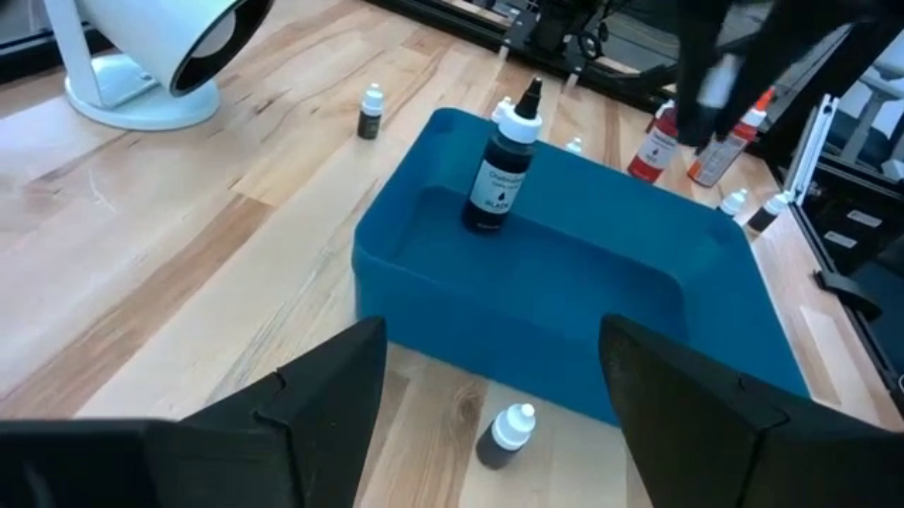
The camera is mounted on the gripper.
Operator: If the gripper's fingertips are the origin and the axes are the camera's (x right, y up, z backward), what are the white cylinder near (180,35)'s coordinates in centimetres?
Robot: -18.5, 16.1, -17.8
